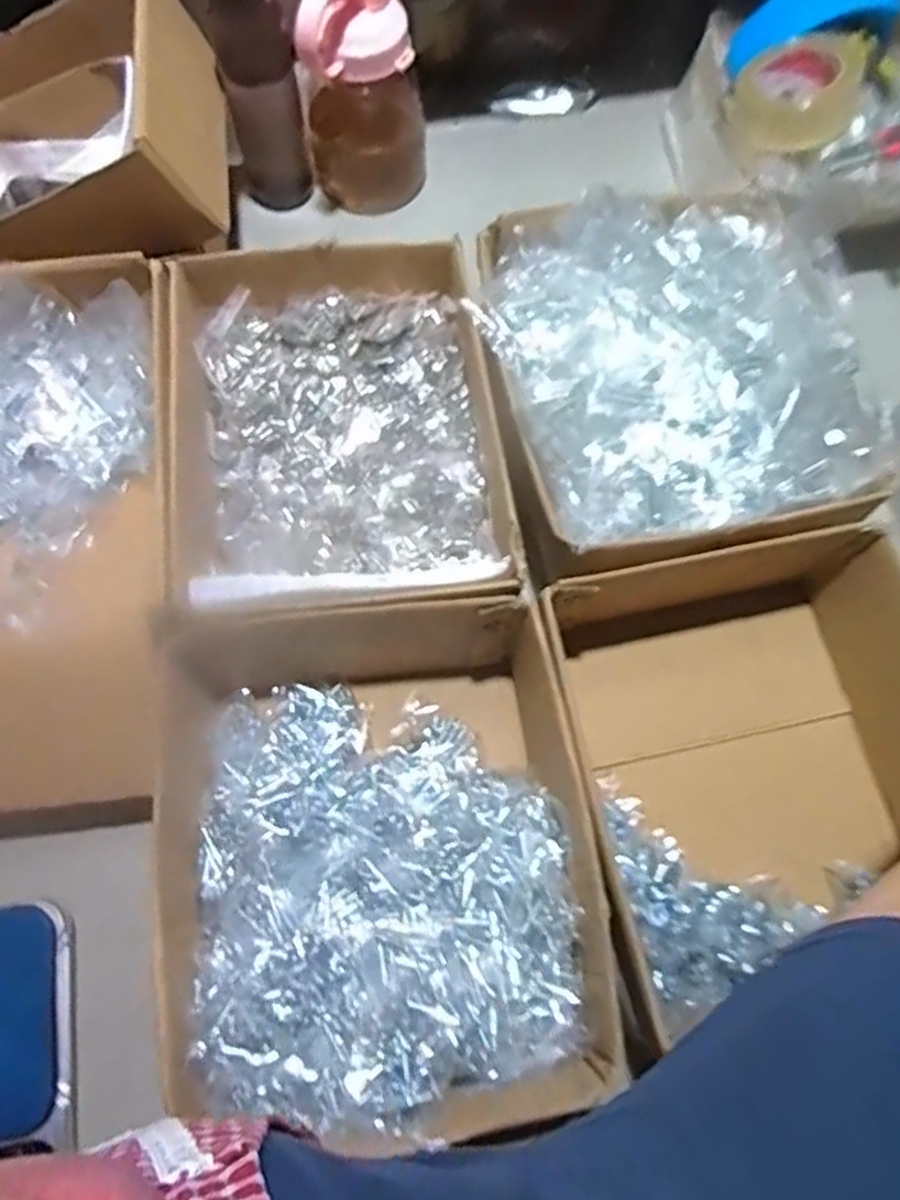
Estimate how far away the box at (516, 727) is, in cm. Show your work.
Endpoints: (424, 600), (424, 1140)
Actual span ≈ 37.5 cm
Apparent span = 1140 - 600 = 540 px
Focal length ≈ 750 px
Distance = focal length × actual span / apparent span = 750 × 37.5 / 540 = 52.1 cm
